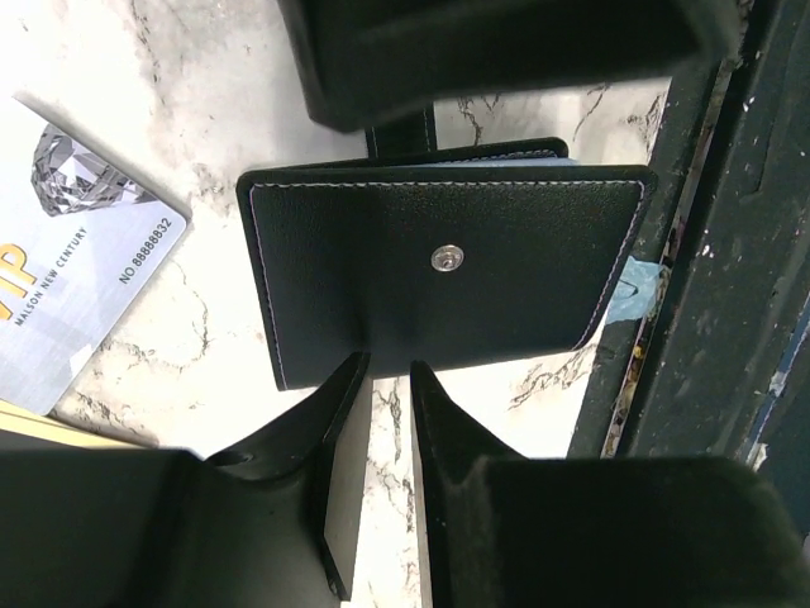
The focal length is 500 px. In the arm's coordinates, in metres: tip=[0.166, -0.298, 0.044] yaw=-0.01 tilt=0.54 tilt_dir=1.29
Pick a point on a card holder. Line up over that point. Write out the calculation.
Card holder: at (347, 237)
Going straight down, the gripper lands at: (383, 359)
Error right in the image ≈ -0.010 m
Error up in the image ≈ 0.043 m
Image right, in the arm's axes = (cos(yaw), sin(yaw)) = (cos(-0.01), sin(-0.01)) = (1.000, -0.010)
Image up, in the arm's axes = (-sin(yaw), cos(yaw)) = (0.010, 1.000)
Move = error right * image right + error up * image up = -0.010 * (1.000, -0.010) + 0.043 * (0.010, 1.000) = (-0.010, 0.043) m
New position = tip + move = (0.166, -0.298) + (-0.010, 0.043) = (0.156, -0.255) m
Distance to move = sqrt((-0.010)^2 + 0.043^2) = 0.044 m
Lined up before the move (within 0.02 m)? 0.044 >= 0.02, so no
